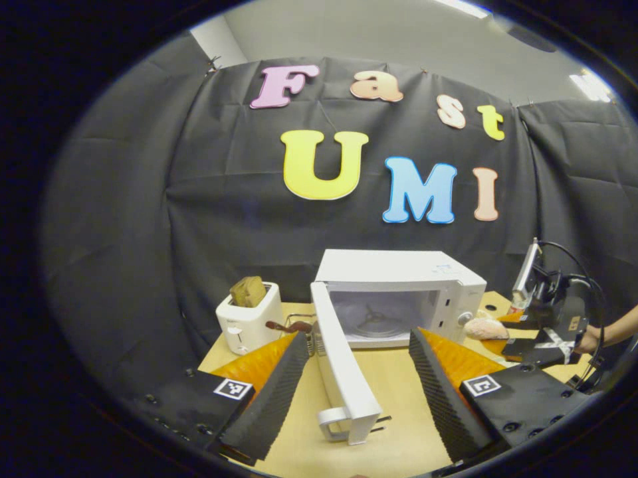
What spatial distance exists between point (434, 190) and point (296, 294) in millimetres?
799

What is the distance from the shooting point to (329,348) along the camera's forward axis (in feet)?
0.779

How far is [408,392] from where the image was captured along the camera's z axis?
0.343 metres

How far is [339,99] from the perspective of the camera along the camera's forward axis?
733 millimetres

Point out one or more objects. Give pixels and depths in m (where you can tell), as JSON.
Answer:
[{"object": "turntable ring", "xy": [375, 324]}, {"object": "black cloth wall", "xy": [197, 199], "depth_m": 0.765}, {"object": "brown slice", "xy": [248, 291], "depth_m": 0.524}, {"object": "oven", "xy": [463, 305], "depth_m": 0.424}]

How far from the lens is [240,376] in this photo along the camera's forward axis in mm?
79

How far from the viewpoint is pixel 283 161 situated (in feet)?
2.548

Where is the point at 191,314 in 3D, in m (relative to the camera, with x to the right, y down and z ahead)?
(-0.649, 0.404, 0.850)

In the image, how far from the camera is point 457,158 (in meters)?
0.785

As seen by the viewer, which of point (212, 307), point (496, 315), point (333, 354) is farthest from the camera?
point (212, 307)

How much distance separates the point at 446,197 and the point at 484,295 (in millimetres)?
569

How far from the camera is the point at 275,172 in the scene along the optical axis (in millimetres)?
783

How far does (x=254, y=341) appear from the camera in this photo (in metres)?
0.468

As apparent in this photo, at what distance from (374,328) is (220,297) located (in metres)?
0.669

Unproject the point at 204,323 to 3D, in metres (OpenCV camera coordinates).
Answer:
(-0.592, 0.459, 0.867)

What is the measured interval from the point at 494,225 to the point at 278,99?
127.4cm

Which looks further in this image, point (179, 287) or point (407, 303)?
point (179, 287)
